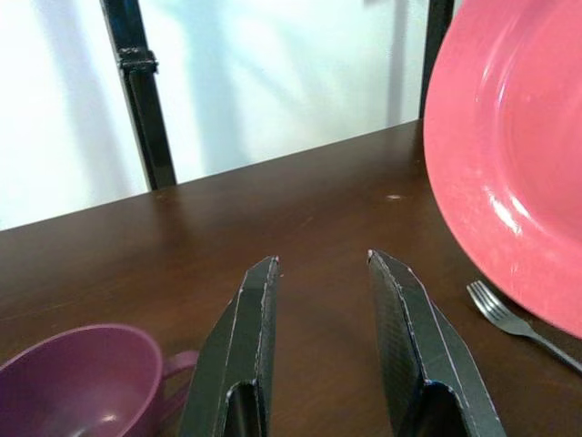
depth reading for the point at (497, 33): 20.0 cm
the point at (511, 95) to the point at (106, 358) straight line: 28.4 cm
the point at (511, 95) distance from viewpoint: 20.1 cm
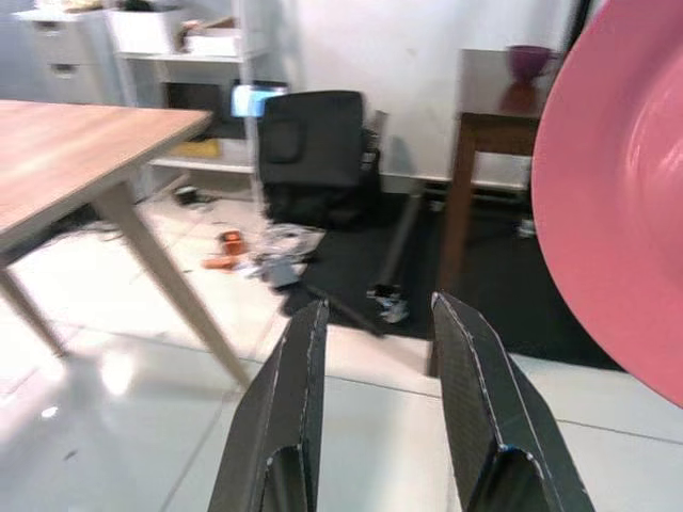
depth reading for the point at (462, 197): 76.8 cm
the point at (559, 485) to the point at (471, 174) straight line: 72.9 cm
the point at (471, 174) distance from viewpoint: 74.5 cm
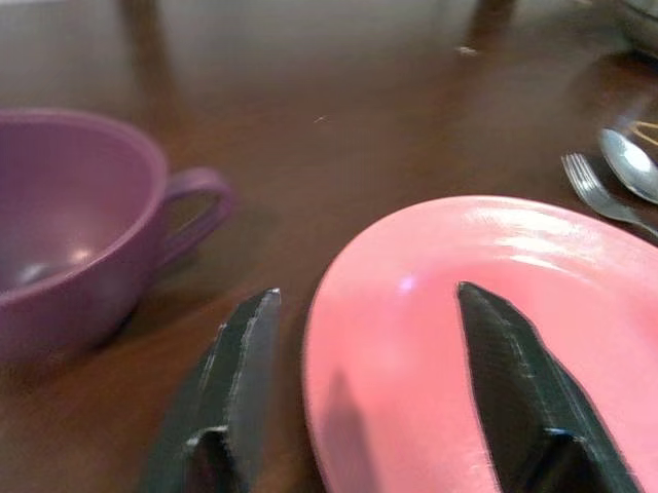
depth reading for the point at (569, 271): 21.0 cm
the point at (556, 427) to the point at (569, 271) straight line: 16.8 cm
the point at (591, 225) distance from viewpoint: 21.9 cm
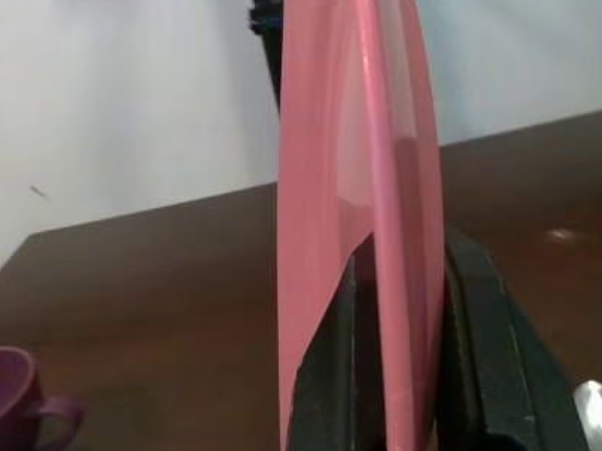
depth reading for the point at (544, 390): 6.9 cm
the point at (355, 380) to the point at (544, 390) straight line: 2.2 cm
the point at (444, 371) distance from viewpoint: 7.7 cm
